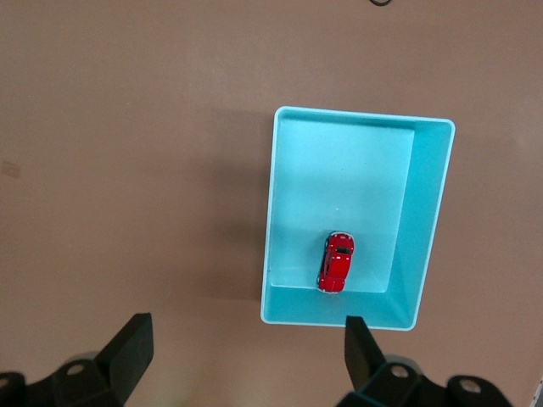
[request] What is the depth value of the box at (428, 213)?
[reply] 48.4 cm
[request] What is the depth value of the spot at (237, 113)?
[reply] 52.5 cm
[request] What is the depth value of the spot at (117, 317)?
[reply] 60.4 cm
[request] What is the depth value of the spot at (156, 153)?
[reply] 53.8 cm
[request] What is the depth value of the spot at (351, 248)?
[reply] 55.5 cm
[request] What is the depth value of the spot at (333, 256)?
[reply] 54.8 cm
